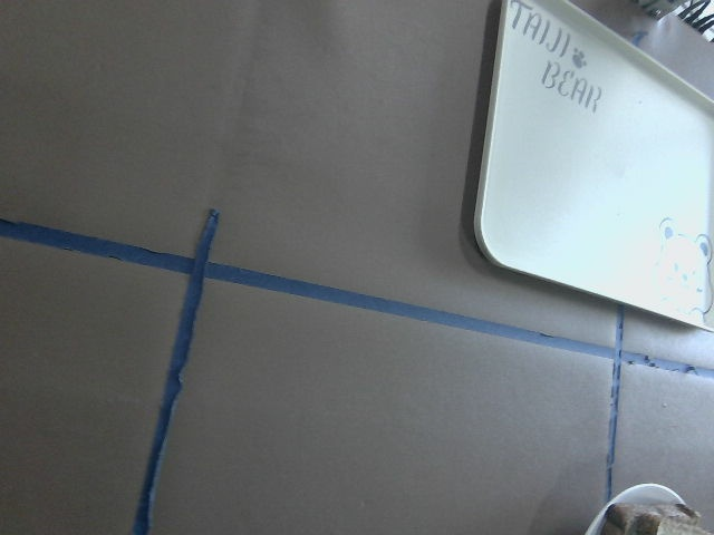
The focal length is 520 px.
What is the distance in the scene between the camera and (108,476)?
0.29 meters

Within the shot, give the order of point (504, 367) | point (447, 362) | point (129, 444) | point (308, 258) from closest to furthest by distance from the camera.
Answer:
point (129, 444), point (308, 258), point (447, 362), point (504, 367)

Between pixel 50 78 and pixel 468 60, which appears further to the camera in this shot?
pixel 468 60

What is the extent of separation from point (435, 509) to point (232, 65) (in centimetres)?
34.6

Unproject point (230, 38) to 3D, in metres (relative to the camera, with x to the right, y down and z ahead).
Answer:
(-0.084, -0.153, 0.341)

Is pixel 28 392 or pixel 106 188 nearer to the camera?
pixel 28 392

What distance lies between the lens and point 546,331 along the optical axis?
1.496 feet

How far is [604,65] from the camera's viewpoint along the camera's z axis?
52.6 cm

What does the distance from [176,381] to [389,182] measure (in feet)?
0.67

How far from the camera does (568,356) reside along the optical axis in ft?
1.53

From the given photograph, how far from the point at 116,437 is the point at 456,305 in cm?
25.4

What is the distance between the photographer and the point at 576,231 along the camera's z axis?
1.586 feet

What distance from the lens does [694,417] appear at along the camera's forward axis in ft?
1.81

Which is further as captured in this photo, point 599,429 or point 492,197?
point 599,429

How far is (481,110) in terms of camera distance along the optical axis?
1.447ft

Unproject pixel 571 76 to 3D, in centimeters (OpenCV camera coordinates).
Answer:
(20.7, -18.8, 50.0)

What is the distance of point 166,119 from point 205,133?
0.94 inches

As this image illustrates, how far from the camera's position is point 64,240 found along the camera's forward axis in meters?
0.28

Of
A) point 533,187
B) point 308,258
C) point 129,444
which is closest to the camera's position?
point 129,444

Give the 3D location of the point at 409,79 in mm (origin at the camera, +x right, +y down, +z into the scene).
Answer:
(41, -150, 408)

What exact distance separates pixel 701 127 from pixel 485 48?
330 millimetres

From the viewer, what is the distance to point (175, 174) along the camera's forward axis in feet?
1.04

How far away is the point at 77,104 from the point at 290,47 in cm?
14.4
